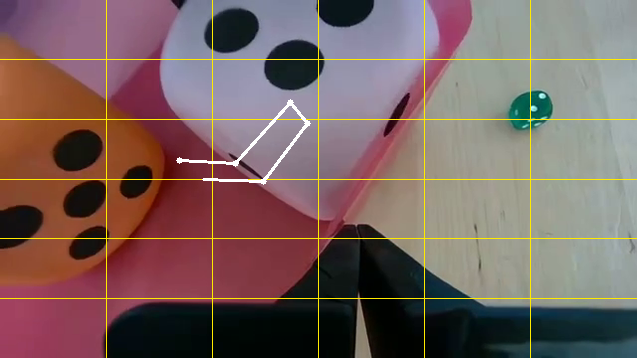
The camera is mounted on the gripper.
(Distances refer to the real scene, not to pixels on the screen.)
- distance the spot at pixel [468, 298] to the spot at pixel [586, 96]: 20cm
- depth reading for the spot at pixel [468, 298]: 6cm
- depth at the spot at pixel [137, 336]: 4cm
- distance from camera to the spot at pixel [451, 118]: 20cm
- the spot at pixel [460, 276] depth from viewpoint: 16cm
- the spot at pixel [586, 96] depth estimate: 19cm
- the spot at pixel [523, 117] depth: 18cm
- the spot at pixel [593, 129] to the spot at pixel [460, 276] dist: 12cm
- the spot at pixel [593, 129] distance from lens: 18cm
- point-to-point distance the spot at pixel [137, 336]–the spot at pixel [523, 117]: 21cm
